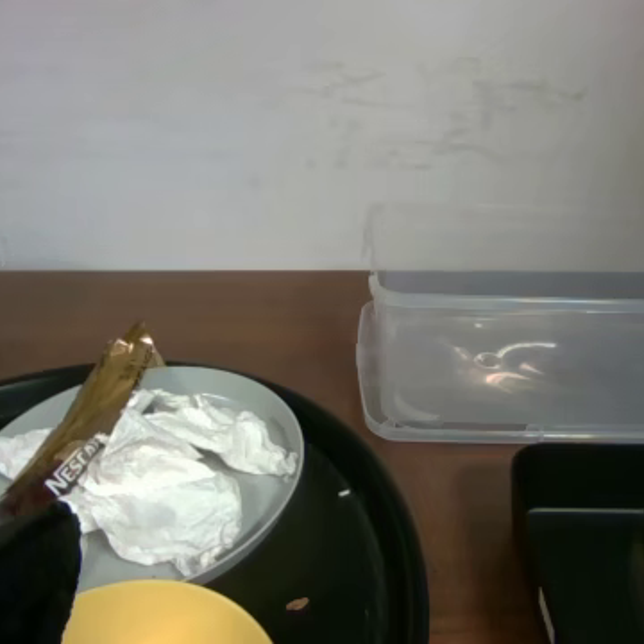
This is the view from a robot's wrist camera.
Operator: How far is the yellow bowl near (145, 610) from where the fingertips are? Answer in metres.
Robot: 0.169 m
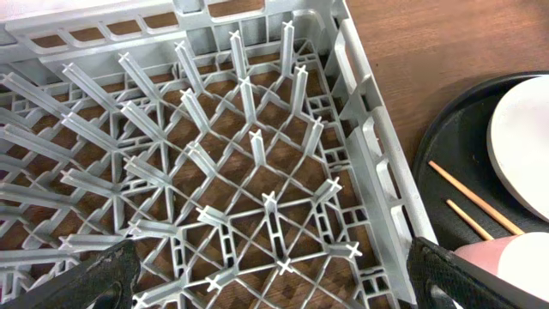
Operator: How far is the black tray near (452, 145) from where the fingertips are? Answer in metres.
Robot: 0.315 m
